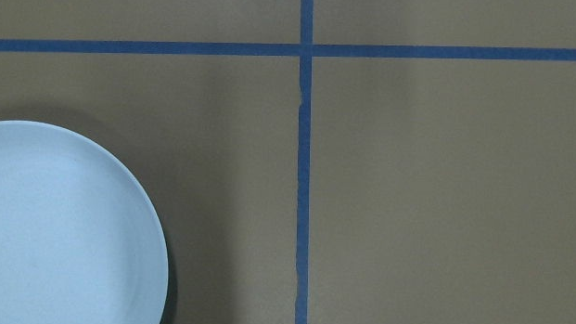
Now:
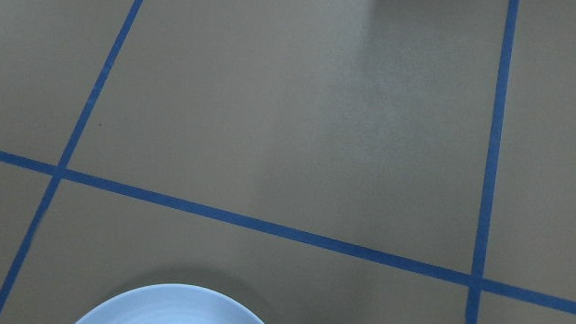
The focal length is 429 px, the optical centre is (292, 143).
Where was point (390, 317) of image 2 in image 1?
[228, 103]
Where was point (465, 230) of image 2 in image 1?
[289, 0]
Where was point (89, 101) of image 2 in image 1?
out of view
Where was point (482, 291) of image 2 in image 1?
[313, 57]
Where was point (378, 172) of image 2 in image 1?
out of view
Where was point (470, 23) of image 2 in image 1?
out of view
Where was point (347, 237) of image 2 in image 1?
[169, 36]
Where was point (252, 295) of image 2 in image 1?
[85, 118]
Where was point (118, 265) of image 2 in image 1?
out of view
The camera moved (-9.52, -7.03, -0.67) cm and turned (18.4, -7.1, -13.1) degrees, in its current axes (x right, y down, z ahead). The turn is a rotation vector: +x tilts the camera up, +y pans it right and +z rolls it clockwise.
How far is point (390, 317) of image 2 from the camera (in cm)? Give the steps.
Match in image 1: (228, 103)
Lens distortion: small
Corrected for the turn = (228, 103) rotated by (-18.4, 7.1, 13.1) degrees = (276, 234)
Shift in x = 276 − 390 = -114 px
Pixels from centre = 276 − 292 = -16 px
Depth = (focal length × move right − pixels from centre × move ahead) / shift = (429 × (-9.52) − (-16) × (-0.67)) / (-114) = (-4084.08 − 10.72) / (-114) = -4094.8 / (-114) = 35.9 cm
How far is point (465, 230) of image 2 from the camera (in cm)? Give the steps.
Match in image 1: (289, 0)
Lens distortion: small
Corrected for the turn = (289, 0) rotated by (-18.4, 7.1, 13.1) degrees = (357, 150)
Shift in x = 357 − 465 = -108 px
Pixels from centre = 357 − 292 = 65 px
Depth = (focal length × move right − pixels from centre × move ahead) / shift = (429 × (-9.52) − 65 × (-0.67)) / (-108) = (-4084.08 − (-43.55)) / (-108) = -4040.53 / (-108) = 37.4 cm
